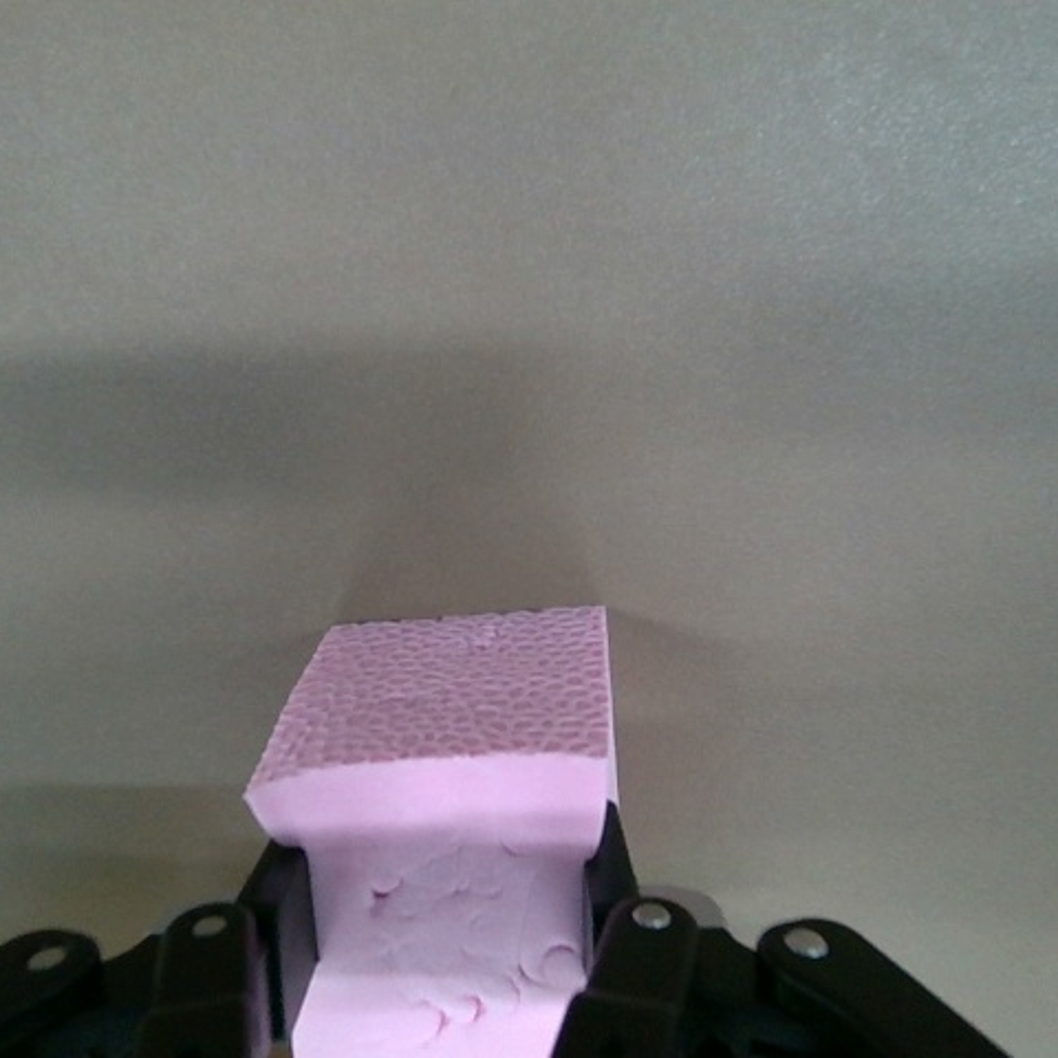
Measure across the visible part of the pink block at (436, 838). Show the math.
True size ~ 4.9 cm
Opposite edges: (298, 845), (600, 830)
Size in the image = sqrt((600 - 298)**2 + (845 - 830)**2) = 302 px
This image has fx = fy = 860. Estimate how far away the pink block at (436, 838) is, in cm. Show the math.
Distance from the camera = focal length * true size / size in the image = 860 * 4.9 / 302 = 14.0 cm
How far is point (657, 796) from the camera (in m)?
0.194
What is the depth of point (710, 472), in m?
0.172
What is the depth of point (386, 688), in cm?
15.5
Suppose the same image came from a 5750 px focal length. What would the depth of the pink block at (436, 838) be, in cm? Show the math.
Distance from the camera = focal length * true size / size in the image = 5750 * 4.9 / 302 = 93.3 cm
